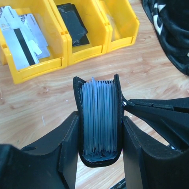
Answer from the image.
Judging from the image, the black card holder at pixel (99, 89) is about 6.4 cm long.
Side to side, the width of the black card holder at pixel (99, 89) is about 3.1 cm.
